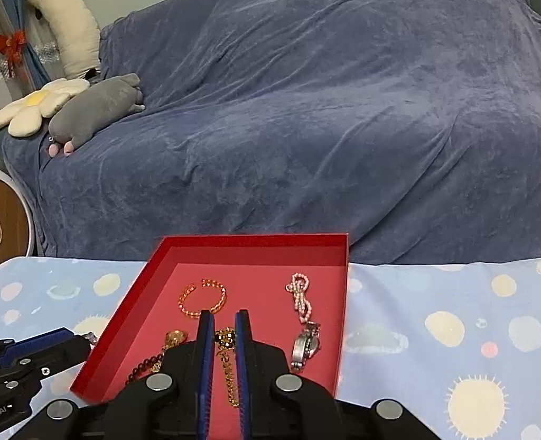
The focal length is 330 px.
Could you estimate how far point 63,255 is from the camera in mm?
1135

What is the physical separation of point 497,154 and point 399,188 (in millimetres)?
287

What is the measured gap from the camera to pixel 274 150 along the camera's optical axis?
2.641 feet

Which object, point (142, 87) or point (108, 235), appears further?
point (142, 87)

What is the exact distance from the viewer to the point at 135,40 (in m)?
1.299

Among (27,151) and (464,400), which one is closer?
(464,400)

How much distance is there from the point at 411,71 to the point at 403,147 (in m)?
0.404

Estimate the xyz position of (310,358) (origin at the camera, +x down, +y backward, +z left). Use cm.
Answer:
(13.1, -29.2, -4.1)

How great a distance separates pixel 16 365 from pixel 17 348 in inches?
1.36

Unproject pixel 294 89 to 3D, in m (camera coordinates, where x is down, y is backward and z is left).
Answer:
(-0.425, -1.007, -0.088)

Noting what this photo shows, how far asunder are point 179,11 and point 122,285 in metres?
1.323

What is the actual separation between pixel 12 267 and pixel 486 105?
1210mm

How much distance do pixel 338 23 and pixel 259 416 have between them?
120.8cm

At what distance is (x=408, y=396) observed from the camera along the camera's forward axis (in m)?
0.240

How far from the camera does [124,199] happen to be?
0.961 m

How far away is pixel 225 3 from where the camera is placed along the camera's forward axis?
1.154m

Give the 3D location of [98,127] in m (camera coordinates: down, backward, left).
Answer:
(-0.366, -1.091, 0.652)

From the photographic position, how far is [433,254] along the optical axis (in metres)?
0.764

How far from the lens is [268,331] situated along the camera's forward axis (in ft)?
1.081

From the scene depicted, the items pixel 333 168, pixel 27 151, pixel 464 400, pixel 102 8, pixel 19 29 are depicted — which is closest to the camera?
pixel 464 400

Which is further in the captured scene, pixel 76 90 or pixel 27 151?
pixel 76 90

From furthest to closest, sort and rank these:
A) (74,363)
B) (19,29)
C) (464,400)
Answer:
1. (19,29)
2. (464,400)
3. (74,363)

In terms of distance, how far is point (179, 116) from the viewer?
3.435 ft
